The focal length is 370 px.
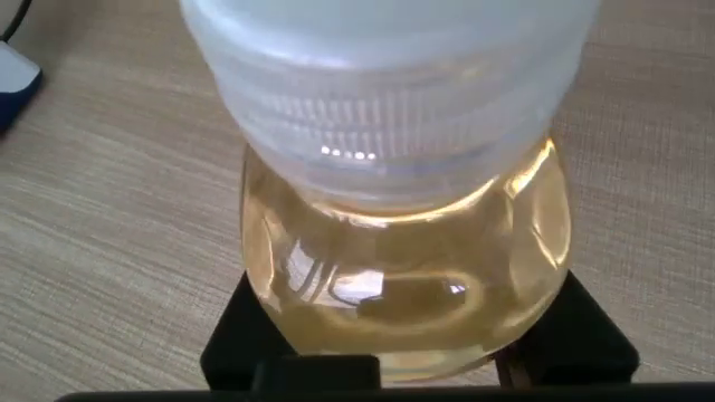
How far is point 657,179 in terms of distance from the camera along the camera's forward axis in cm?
19.0

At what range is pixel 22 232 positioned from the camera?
0.735 ft

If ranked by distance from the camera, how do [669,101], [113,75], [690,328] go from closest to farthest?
[690,328] → [669,101] → [113,75]

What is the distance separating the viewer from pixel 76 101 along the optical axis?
0.262 metres

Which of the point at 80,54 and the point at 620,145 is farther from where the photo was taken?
the point at 80,54

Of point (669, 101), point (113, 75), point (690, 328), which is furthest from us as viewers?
point (113, 75)

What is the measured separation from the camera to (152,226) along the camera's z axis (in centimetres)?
21.6

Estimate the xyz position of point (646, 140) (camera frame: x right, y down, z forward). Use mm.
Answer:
(159, -33, 199)

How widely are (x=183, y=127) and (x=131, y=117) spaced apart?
42 mm

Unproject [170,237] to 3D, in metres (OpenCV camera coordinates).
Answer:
(-0.108, 0.021, 0.212)

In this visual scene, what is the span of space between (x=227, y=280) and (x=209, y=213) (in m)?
0.043

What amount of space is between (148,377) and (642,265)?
0.252m

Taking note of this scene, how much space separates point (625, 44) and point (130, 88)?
0.330 m

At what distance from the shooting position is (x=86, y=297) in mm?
204

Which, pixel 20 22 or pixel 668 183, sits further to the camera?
pixel 20 22

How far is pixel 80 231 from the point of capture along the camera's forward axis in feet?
0.722

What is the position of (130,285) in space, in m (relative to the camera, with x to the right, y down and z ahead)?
(-0.127, 0.047, 0.203)

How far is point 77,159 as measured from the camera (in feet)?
0.792

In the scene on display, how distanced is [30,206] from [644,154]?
0.366 meters

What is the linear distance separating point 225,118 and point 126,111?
0.075 metres

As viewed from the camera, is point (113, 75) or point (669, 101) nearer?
point (669, 101)

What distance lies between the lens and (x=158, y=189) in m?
0.225

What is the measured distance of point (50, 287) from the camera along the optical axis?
0.208 m
